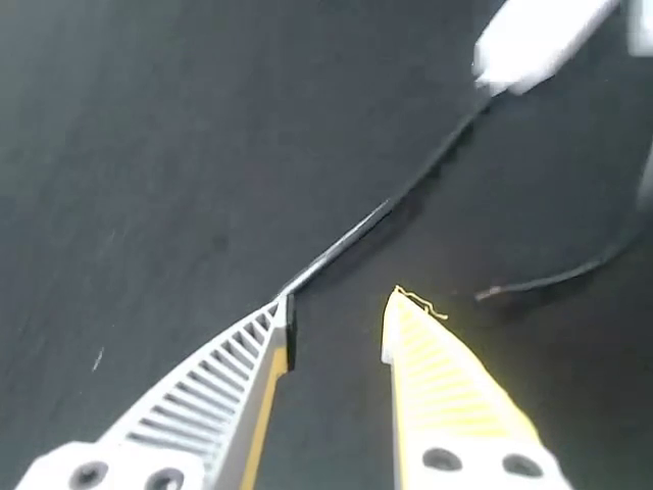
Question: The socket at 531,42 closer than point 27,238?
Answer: Yes.

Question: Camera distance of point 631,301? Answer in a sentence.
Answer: The depth is 0.162 m.

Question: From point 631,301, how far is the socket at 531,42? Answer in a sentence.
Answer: My estimate is 0.108 m.

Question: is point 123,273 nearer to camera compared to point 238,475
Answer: No.

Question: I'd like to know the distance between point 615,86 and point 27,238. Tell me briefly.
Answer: 0.288 m

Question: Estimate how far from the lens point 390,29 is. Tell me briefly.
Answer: Maybe 0.231 m.

